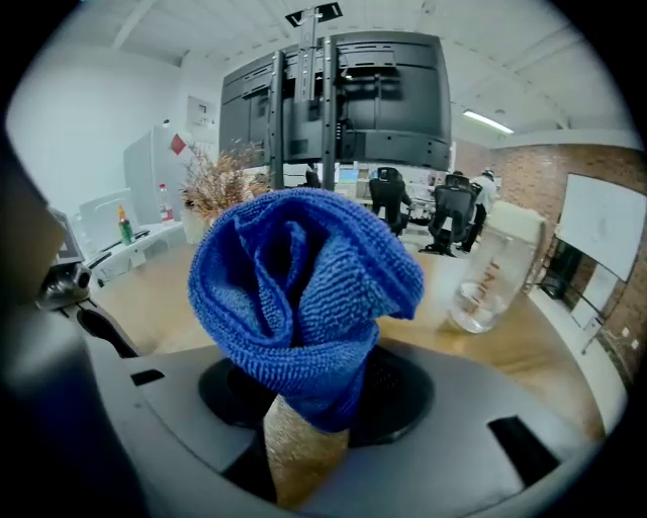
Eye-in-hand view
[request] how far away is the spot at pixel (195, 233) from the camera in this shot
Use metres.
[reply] The depth of the spot at pixel (195, 233) is 0.385 m.
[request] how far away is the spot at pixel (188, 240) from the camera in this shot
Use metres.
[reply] The depth of the spot at pixel (188, 240) is 0.398 m.
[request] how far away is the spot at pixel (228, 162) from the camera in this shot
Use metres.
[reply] The depth of the spot at pixel (228, 162) is 0.266 m.
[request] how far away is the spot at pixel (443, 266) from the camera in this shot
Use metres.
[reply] The depth of the spot at pixel (443, 266) is 0.290 m.
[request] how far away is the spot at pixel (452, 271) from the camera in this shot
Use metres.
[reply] The depth of the spot at pixel (452, 271) is 0.269 m.
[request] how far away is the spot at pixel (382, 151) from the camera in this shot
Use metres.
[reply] The depth of the spot at pixel (382, 151) is 0.464 m.
